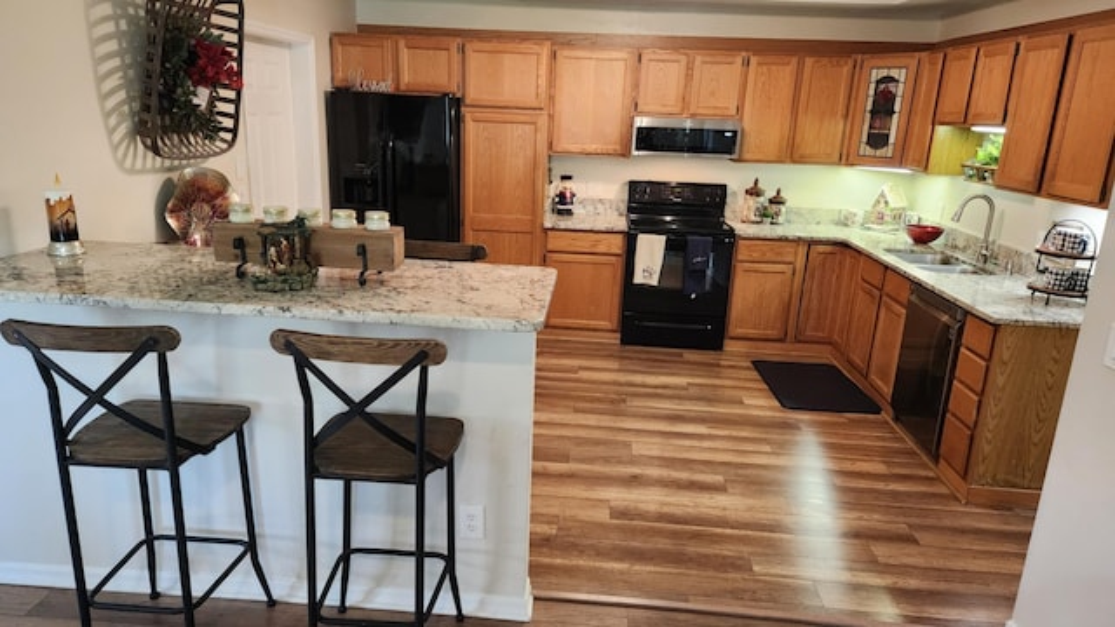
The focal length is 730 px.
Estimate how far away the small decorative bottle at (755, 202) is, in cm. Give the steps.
Edge pixels: (756, 177), (749, 222)
Physical size ≈ 34.4 cm
Size in the image = √((756 − 749)² + (222 − 177)²) = 46 px
Distance from the camera = focal length × physical size / size in the image = 730 × 34.4 / 46 = 545.9 cm
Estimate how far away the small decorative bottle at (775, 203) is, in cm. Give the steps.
Edge pixels: (778, 187), (775, 224)
Physical size ≈ 28.1 cm
Size in the image = √((778 − 775)² + (224 − 187)²) = 37 px
Distance from the camera = focal length × physical size / size in the image = 730 × 28.1 / 37 = 554.4 cm
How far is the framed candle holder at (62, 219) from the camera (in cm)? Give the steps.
Edge pixels: (60, 190), (66, 256)
Physical size ≈ 21.9 cm
Size in the image = √((66 − 60)² + (256 − 190)²) = 66 px
Distance from the camera = focal length × physical size / size in the image = 730 × 21.9 / 66 = 242.2 cm
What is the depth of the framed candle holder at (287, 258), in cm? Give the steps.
Edge pixels: (298, 216), (298, 290)
Physical size ≈ 22.1 cm
Size in the image = 290 − 216 = 74 px
Distance from the camera = focal length × physical size / size in the image = 730 × 22.1 / 74 = 218.0 cm
